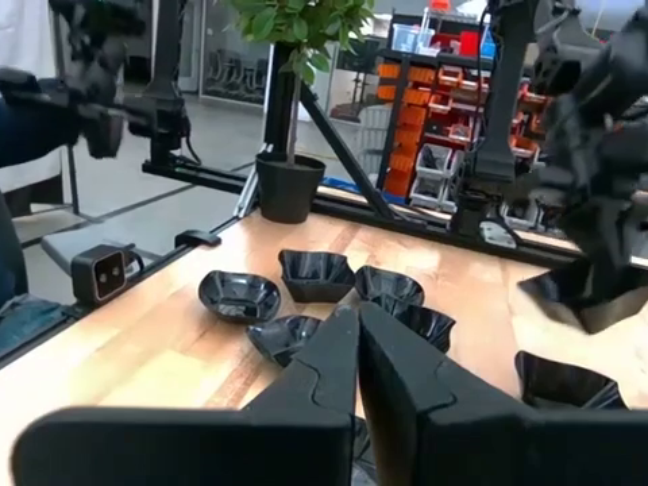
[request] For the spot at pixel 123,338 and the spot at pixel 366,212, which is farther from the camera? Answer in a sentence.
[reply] For the spot at pixel 123,338 versus the spot at pixel 366,212, the deeper object is the spot at pixel 366,212.
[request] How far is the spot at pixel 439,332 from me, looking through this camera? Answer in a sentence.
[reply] The camera is separated from the spot at pixel 439,332 by 17.4 inches.
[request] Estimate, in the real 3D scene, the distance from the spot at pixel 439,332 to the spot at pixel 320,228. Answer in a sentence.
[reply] The direct distance between the spot at pixel 439,332 and the spot at pixel 320,228 works out to 13.8 inches.
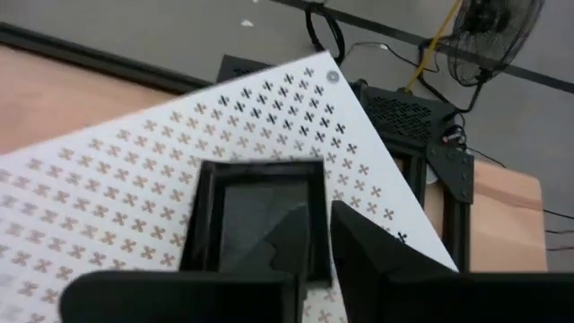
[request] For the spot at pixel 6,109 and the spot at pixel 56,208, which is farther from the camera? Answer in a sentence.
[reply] For the spot at pixel 6,109 versus the spot at pixel 56,208, the deeper object is the spot at pixel 6,109.
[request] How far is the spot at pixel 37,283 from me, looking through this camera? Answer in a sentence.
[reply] The camera is separated from the spot at pixel 37,283 by 5.5 inches.
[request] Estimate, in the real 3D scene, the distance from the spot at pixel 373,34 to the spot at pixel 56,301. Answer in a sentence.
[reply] The direct distance between the spot at pixel 373,34 and the spot at pixel 56,301 works out to 66.9 inches.
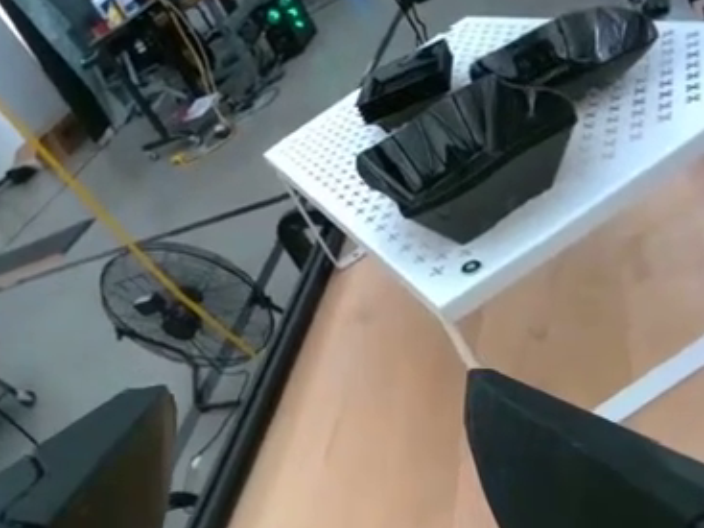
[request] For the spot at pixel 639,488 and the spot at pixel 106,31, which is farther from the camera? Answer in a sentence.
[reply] For the spot at pixel 639,488 versus the spot at pixel 106,31, the deeper object is the spot at pixel 106,31.
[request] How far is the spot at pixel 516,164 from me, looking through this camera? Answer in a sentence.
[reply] The camera is separated from the spot at pixel 516,164 by 11.2 inches.
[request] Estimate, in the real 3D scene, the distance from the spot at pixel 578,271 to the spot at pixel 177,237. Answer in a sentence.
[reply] The direct distance between the spot at pixel 578,271 and the spot at pixel 177,237 works out to 116.1 inches.
